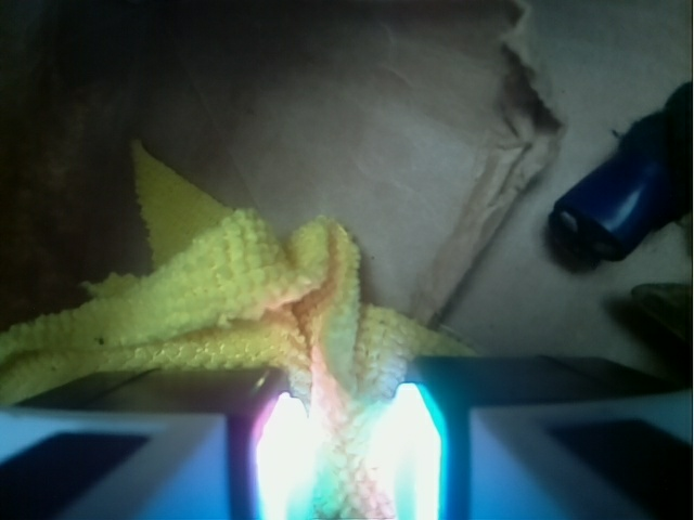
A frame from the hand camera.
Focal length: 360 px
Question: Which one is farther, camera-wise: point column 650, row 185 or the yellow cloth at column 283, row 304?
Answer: the yellow cloth at column 283, row 304

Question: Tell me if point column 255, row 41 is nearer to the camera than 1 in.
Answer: no

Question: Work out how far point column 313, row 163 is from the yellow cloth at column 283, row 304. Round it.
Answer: 1 in

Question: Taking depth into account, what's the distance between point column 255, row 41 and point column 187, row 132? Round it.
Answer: 1 in

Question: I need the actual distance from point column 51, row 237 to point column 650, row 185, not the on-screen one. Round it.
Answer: 5 in

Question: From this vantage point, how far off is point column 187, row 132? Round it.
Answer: 3 in

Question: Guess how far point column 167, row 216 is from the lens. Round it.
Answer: 3 in

